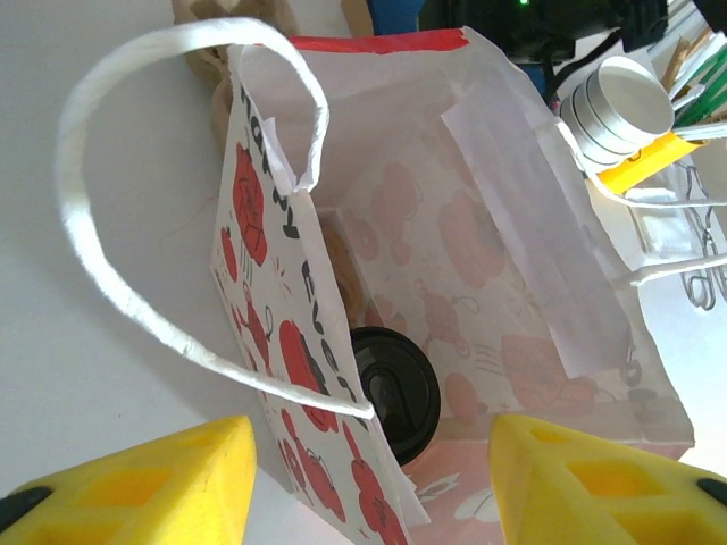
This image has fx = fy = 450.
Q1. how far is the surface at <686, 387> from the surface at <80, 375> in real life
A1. 63.1 cm

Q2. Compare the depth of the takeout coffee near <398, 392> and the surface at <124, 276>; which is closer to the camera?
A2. The takeout coffee near <398, 392>

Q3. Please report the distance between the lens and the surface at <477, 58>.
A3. 21.6 cm

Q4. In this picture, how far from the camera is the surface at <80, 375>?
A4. 33.3 cm

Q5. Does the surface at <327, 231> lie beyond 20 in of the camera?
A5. Nope

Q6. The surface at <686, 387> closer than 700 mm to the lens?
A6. Yep

